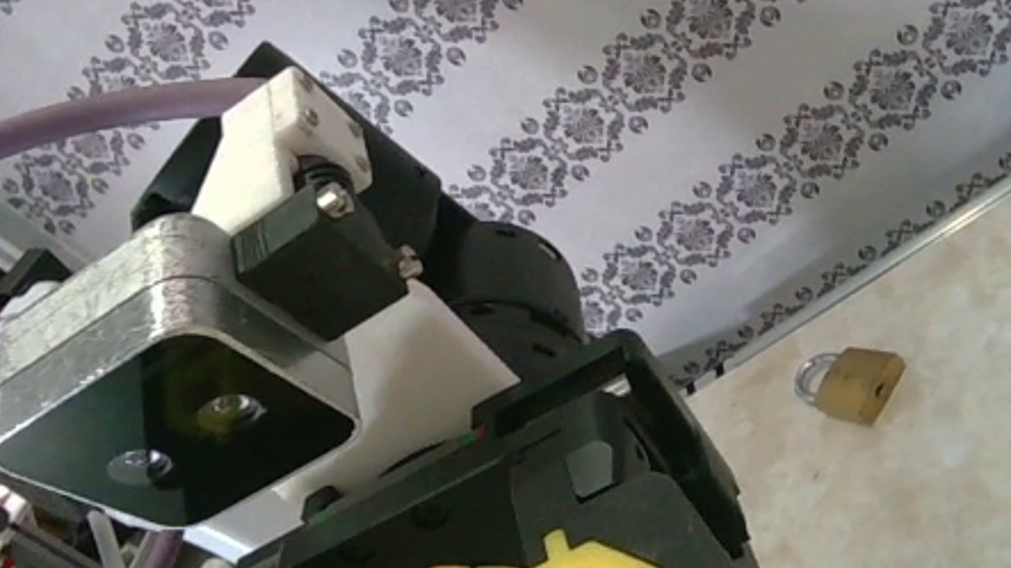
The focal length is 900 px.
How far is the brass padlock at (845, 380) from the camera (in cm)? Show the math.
True size ≈ 4.7 cm
Opposite edges: (827, 414), (862, 350)
Size in the image = √((862 - 827)² + (414 - 350)²) = 73 px
Distance = focal length × true size / size in the image = 900 × 4.7 / 73 = 57.9 cm
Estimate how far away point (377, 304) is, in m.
0.14
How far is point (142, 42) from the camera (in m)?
0.68
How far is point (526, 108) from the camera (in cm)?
68.2
